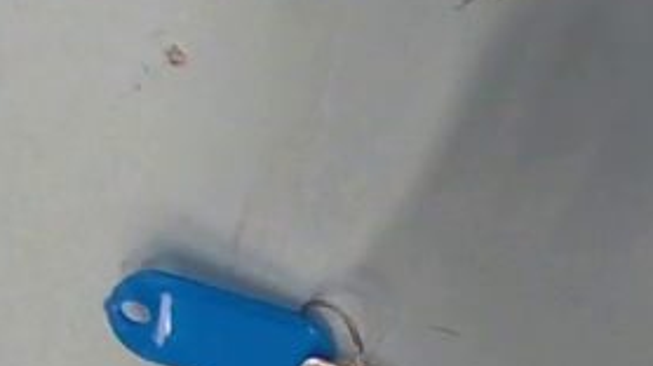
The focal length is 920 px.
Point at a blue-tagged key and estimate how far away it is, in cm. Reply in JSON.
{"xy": [243, 341], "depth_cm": 18.9}
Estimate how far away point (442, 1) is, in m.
0.159
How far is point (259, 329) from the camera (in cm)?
18.7
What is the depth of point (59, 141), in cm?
19.3
